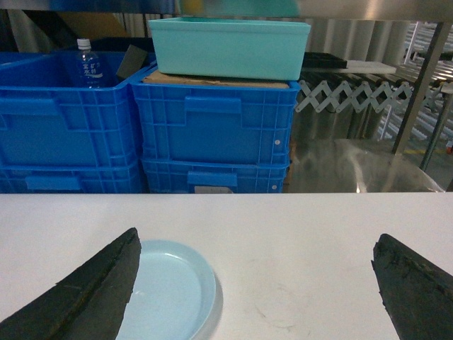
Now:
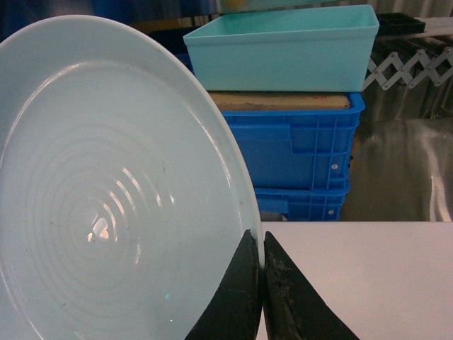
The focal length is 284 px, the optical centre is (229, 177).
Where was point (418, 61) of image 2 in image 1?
[343, 90]
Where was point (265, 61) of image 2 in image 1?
[220, 48]
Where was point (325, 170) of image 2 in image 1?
[269, 145]
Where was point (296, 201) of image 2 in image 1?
[244, 175]
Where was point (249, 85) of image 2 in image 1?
[205, 69]
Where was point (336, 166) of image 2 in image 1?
[278, 141]
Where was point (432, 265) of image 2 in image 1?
[356, 221]
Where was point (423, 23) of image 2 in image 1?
[345, 61]
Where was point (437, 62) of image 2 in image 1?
[357, 92]
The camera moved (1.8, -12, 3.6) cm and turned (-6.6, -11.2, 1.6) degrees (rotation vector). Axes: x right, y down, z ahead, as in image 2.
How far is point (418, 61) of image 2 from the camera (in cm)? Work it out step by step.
Match in image 1: (343, 90)
Lens distortion: small
With the camera's turn undone = (343, 90) rotated by (6.6, 11.2, -1.6) degrees = (418, 36)
Shift in y = 36 - 61 = -25 px
Pixels from centre = 36 - 177 = -141 px
Depth = (focal length * move down - pixels from centre * move ahead) / shift = (284 * (-12) - (-141) * 3.6) / (-25) = (-3408 - (-507.6)) / (-25) = -2900.4 / (-25) = 116.0 cm
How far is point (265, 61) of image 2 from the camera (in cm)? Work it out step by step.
Match in image 1: (220, 48)
Lens distortion: small
With the camera's turn undone = (220, 48) rotated by (6.6, 11.2, -1.6) degrees = (273, 4)
Shift in y = 4 - 61 = -57 px
Pixels from centre = 4 - 177 = -173 px
Depth = (focal length * move down - pixels from centre * move ahead) / shift = (284 * (-12) - (-173) * 3.6) / (-57) = (-3408 - (-622.8)) / (-57) = -2785.2 / (-57) = 48.9 cm
